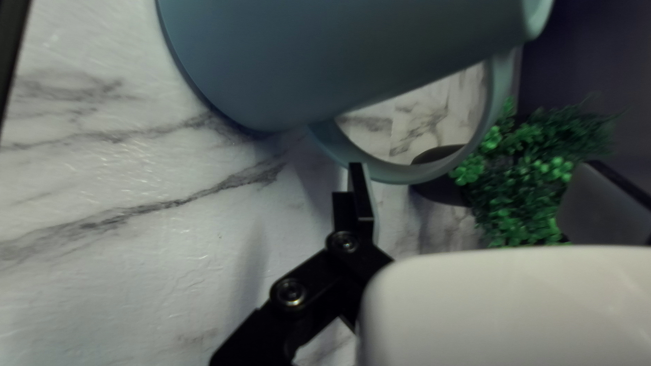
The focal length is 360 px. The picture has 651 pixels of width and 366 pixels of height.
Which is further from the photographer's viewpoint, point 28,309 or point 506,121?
point 506,121

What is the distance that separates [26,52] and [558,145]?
1.954 ft

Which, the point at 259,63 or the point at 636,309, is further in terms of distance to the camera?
the point at 259,63

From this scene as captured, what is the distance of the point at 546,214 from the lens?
1.059 feet

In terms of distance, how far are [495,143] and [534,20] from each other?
243 mm

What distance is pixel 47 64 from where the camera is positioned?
15.8 centimetres

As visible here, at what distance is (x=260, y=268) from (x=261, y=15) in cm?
16.6

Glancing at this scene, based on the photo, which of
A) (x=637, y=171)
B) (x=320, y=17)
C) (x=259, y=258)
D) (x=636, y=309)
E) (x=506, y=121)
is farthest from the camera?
(x=637, y=171)

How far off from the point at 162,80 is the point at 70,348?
140mm

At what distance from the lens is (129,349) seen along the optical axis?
18.8 centimetres

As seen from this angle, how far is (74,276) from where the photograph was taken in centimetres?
16.9

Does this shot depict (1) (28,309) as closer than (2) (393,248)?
Yes

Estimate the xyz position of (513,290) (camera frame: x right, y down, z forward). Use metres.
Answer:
(0.040, 0.022, 0.074)

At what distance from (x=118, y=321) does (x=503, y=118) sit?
369 millimetres

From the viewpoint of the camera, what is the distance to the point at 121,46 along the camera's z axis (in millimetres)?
180

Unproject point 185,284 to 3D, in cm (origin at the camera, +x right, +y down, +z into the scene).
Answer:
(-7.9, 6.0, 21.0)

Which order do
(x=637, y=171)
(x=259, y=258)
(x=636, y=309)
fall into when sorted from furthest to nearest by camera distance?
1. (x=637, y=171)
2. (x=259, y=258)
3. (x=636, y=309)

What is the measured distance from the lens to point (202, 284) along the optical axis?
0.717 ft

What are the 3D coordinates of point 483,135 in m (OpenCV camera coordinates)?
(0.078, -0.023, 0.171)

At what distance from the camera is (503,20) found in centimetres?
12.6

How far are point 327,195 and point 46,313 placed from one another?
0.199 meters

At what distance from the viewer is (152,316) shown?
0.196m

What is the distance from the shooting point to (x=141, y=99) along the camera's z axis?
0.189 meters
